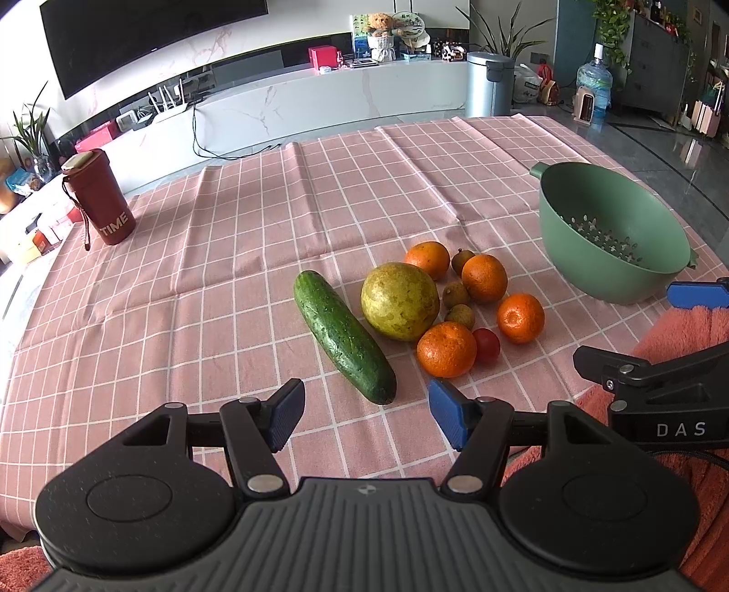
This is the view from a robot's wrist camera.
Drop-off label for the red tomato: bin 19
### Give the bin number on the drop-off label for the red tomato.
Bin 19

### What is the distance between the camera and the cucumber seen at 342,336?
272 millimetres.

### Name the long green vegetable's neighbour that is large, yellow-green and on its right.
A large yellow-green fruit is next to the cucumber.

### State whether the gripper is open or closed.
Open

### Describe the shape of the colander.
The colander is a round, deep bowl with small handles on its rim.

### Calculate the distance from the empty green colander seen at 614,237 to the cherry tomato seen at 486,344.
284 millimetres.

